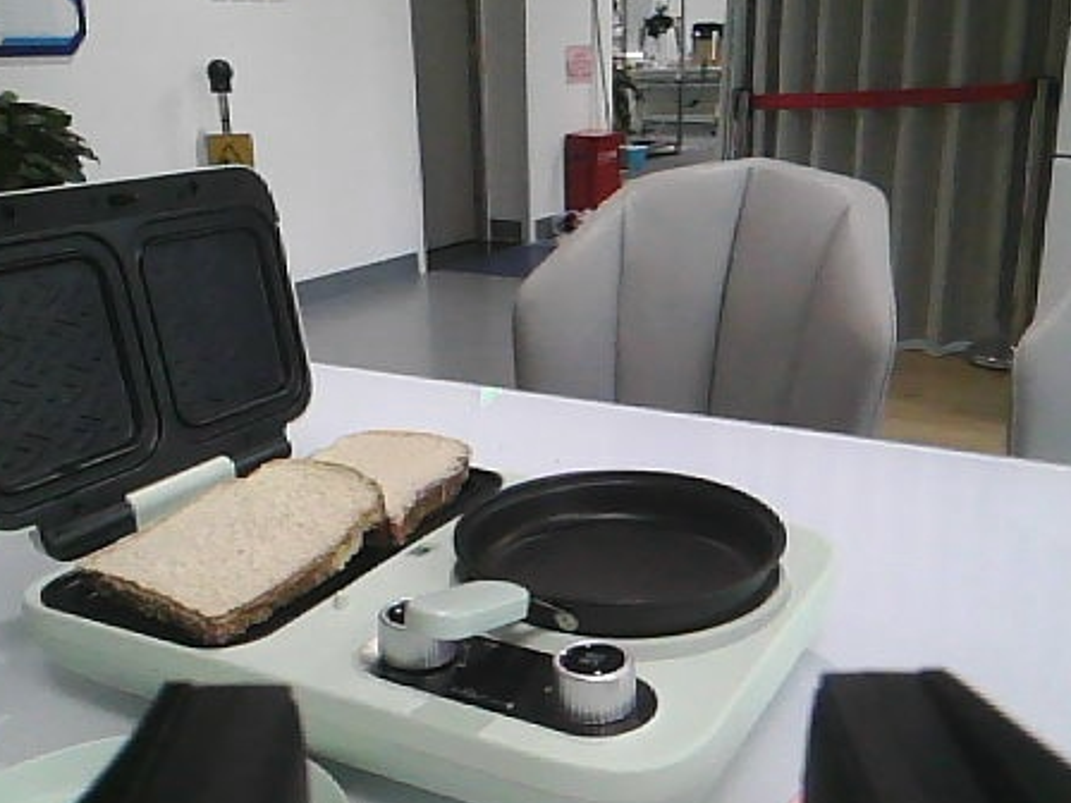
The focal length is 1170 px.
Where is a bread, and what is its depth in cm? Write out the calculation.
Location: (256, 541)
Edge pixels: (139, 608), (372, 480)
Span in the image = sqrt((372 - 139)^2 + (608 - 480)^2) = 266 px
Actual span ≈ 13.5 cm
Distance from the camera = focal length * actual span / span in the image = 1170 * 13.5 / 266 = 59.4 cm
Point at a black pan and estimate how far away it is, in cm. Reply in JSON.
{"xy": [639, 553], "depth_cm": 61.3}
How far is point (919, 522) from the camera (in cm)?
77.8
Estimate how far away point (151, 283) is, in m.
0.670
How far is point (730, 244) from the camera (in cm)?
147.6
